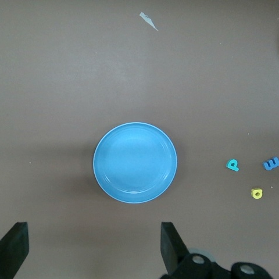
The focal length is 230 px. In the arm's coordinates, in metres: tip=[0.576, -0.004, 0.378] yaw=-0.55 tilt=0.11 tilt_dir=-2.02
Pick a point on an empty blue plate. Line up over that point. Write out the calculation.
Empty blue plate: at (135, 163)
Spot straight below the gripper: (103, 139)
Error right in the picture ≈ 0.075 m
Error up in the picture ≈ -0.063 m
Picture right, in the arm's axes = (cos(yaw), sin(yaw)) = (cos(-0.55), sin(-0.55)) = (0.853, -0.523)
Picture up, in the arm's axes = (-sin(yaw), cos(yaw)) = (0.523, 0.853)
Move = error right × picture right + error up × picture up = 0.075 × (0.853, -0.523) + (-0.063) × (0.523, 0.853) = (0.031, -0.093) m
Target = tip + move = (0.576, -0.004) + (0.031, -0.093) = (0.607, -0.097) m
Distance to move = √(0.031² + (-0.093)²) = 0.098 m
Lined up to begin with (within 0.02 m)? 0.098 ≥ 0.02, so no
